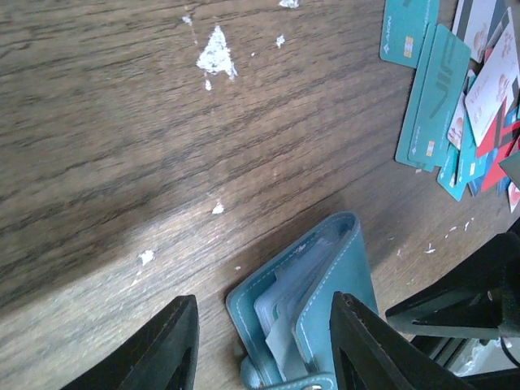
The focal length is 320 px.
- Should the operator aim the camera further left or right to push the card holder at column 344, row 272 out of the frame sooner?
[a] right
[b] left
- b
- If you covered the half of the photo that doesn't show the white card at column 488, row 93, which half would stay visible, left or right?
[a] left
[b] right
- b
